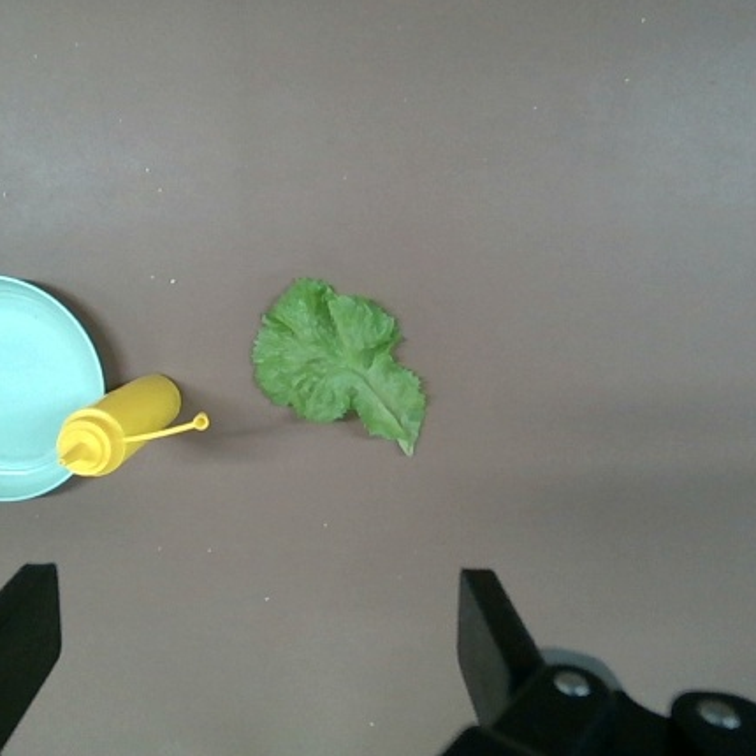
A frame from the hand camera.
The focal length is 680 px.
Q: For an arm entering from the left edge of the camera's view, which of the yellow squeeze bottle at <101, 435> or the green lettuce leaf is first in line?
a: the green lettuce leaf
b: the yellow squeeze bottle
A: b
Q: Suppose the frame were flipped horizontally; would the yellow squeeze bottle at <101, 435> then be rightward of the green lettuce leaf?
a: yes
b: no
A: a
